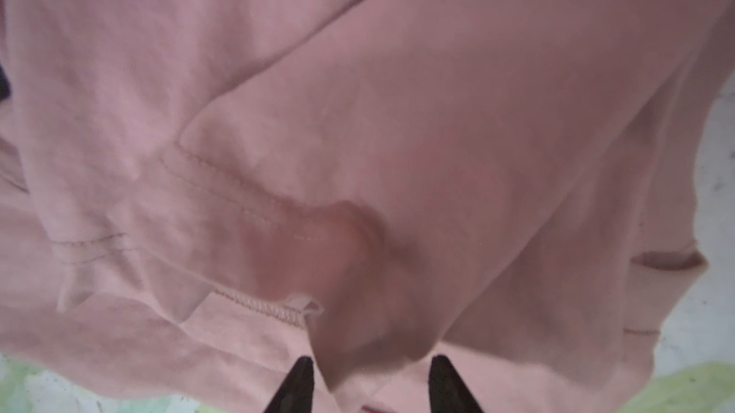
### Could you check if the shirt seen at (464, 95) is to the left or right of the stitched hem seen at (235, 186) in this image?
Right

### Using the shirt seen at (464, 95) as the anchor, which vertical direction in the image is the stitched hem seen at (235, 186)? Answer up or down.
Down

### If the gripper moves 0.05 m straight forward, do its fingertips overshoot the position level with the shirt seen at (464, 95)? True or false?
True

